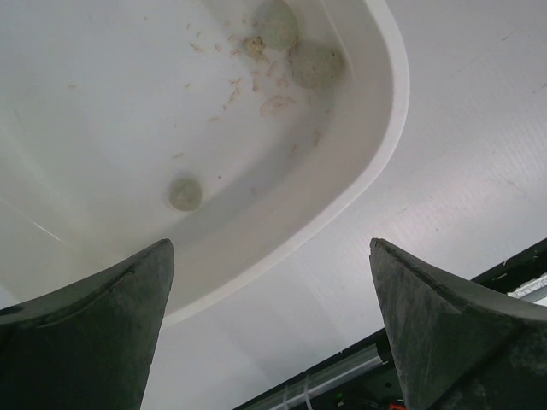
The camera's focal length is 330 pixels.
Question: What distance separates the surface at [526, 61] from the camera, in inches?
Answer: 9.7 inches

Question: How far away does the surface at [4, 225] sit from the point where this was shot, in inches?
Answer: 10.8 inches

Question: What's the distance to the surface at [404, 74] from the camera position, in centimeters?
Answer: 17.8 centimeters

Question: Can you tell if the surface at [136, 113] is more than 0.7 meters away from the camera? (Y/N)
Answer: N

